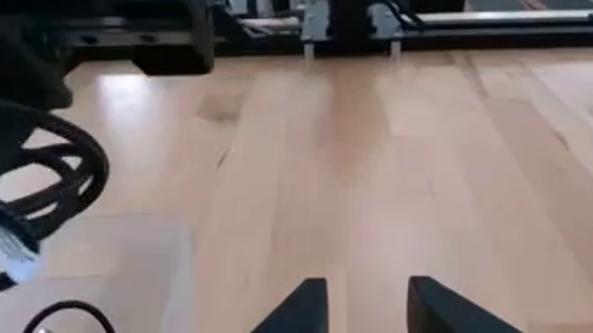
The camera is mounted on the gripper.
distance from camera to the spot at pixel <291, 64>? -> approximately 675 millimetres
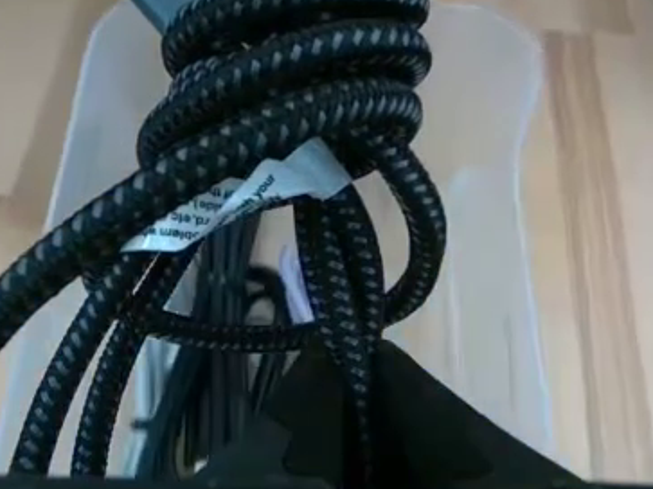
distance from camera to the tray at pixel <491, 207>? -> approximately 256 millimetres
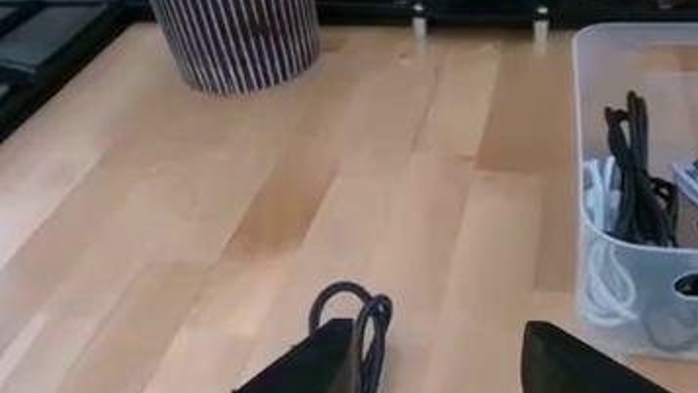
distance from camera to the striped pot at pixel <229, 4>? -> approximately 500 millimetres
